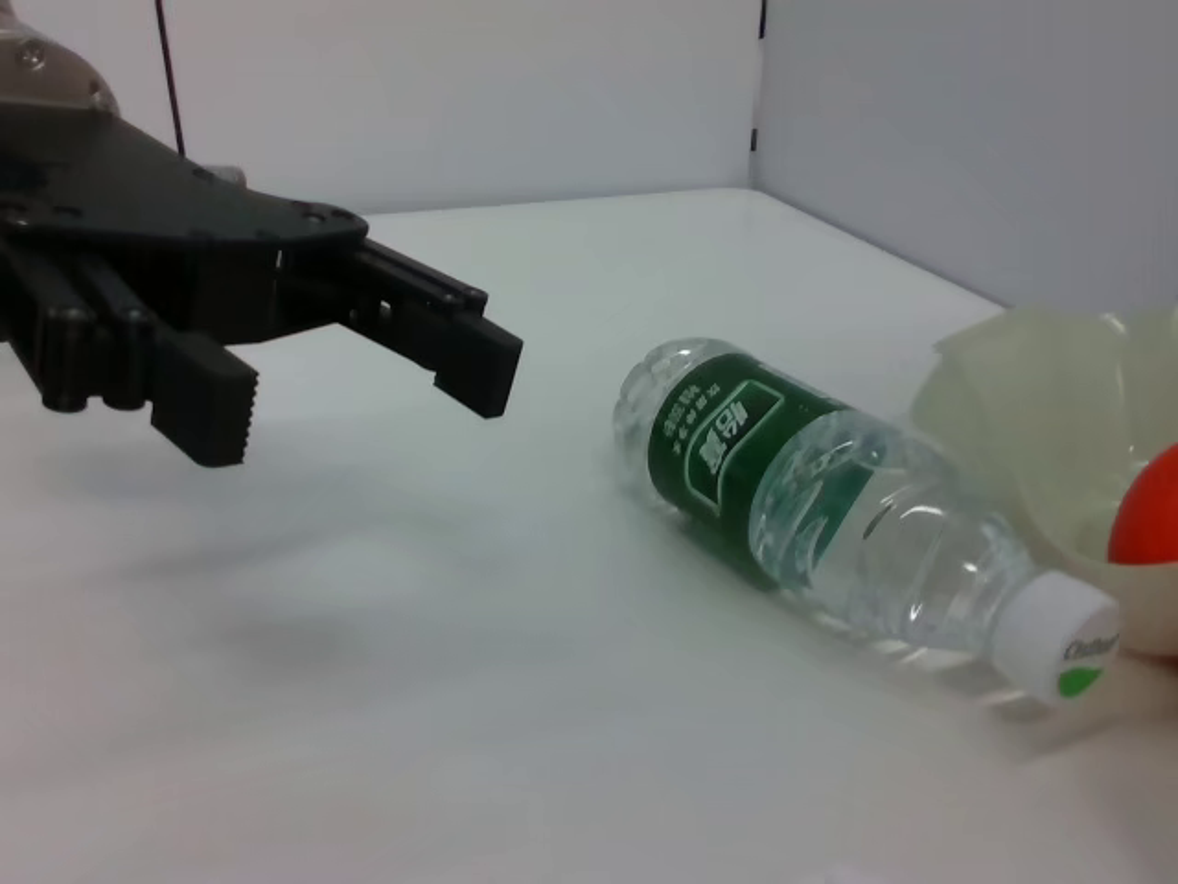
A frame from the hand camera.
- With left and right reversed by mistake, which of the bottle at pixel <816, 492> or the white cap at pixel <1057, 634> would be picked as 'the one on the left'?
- The white cap.
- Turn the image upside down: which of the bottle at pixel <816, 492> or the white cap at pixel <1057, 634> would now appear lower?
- The bottle.
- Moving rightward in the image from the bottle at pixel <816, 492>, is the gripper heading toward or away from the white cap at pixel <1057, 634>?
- Toward.
